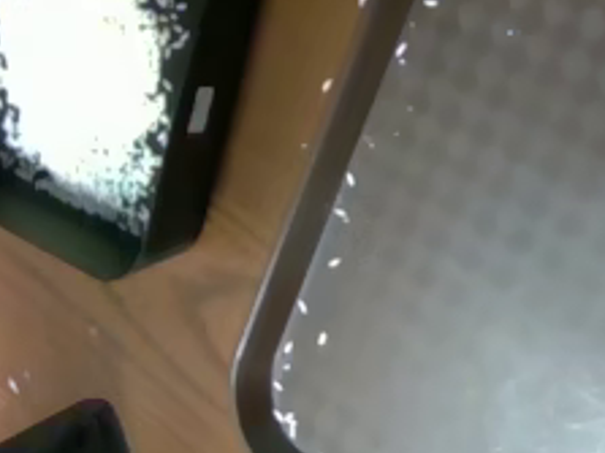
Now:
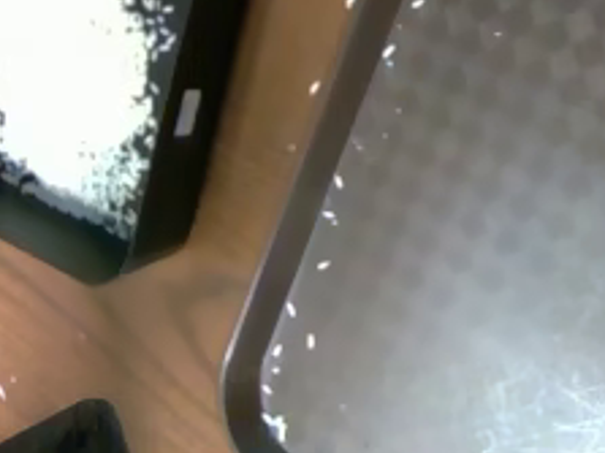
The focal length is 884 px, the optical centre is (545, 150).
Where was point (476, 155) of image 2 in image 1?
[487, 154]
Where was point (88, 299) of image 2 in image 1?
[100, 295]
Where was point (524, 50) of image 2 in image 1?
[536, 48]
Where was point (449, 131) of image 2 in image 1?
[460, 130]
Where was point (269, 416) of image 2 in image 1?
[280, 413]
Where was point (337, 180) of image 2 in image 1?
[349, 177]
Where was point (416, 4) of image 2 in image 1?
[429, 2]
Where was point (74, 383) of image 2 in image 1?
[87, 379]
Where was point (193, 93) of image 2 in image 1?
[207, 90]
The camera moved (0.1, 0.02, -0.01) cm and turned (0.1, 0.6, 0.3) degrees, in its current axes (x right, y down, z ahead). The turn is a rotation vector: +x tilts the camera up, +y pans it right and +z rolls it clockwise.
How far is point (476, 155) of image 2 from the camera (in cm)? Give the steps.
Same point in image 1: (487, 154)
Lens distortion: small
Corrected for the turn = (487, 154) rotated by (-0.1, -0.6, -0.3) degrees = (478, 156)
Disparity in x = 478 − 476 = 2 px, too small to triangulate
Depth by eye ≈ 38.4 cm
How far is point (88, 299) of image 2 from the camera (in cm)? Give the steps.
Same point in image 1: (100, 295)
Lens distortion: small
Corrected for the turn = (100, 295) rotated by (-0.1, -0.6, -0.3) degrees = (89, 300)
Disparity in x = 89 − 88 = 1 px, too small to triangulate
Depth by eye ≈ 47.4 cm
